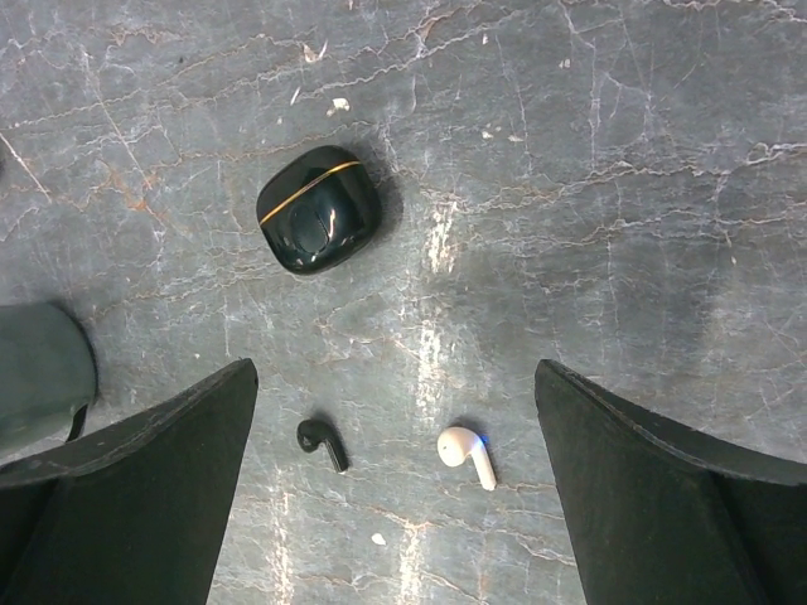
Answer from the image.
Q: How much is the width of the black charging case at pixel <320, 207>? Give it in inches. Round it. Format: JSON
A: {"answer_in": 2}
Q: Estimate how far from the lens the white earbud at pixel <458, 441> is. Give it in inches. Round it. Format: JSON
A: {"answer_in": 8}
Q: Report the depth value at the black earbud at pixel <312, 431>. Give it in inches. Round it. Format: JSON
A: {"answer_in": 9}
